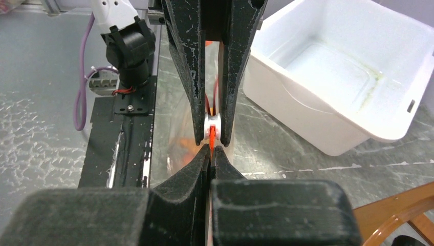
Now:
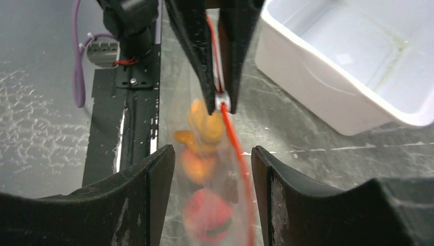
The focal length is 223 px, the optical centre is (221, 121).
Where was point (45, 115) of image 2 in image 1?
[45, 139]
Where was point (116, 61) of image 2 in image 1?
[116, 90]
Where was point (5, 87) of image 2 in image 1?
[10, 114]
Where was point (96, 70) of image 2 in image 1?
[96, 99]
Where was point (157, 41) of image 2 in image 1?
[154, 73]
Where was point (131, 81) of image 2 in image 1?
[128, 107]
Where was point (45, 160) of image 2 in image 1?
[40, 181]
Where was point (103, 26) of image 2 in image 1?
[105, 59]
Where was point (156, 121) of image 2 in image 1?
[150, 144]
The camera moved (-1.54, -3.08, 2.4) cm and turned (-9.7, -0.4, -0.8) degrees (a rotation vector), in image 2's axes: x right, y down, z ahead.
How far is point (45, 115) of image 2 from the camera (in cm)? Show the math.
Match in image 1: (45, 139)
Lens distortion: small
Without the rotation = (45, 139) rotated by (9.7, 0.4, 0.8) degrees = (47, 99)
Disparity in y = 99 - 115 = -16 px
Pixels from centre = 99 - 121 = -22 px
Depth = (focal length * move down - pixels from centre * move ahead) / disparity = (223 * (-3.08) - (-22) * 2.4) / (-16) = (-686.84 - (-52.8)) / (-16) = -634.04 / (-16) = 39.6 cm
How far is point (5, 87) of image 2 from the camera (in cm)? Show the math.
Match in image 1: (10, 114)
Lens distortion: small
Without the rotation = (10, 114) rotated by (9.7, 0.4, 0.8) degrees = (9, 73)
Disparity in y = 73 - 87 = -14 px
Pixels from centre = 73 - 121 = -48 px
Depth = (focal length * move down - pixels from centre * move ahead) / disparity = (223 * (-3.08) - (-48) * 2.4) / (-14) = (-686.84 - (-115.2)) / (-14) = -571.64 / (-14) = 40.8 cm
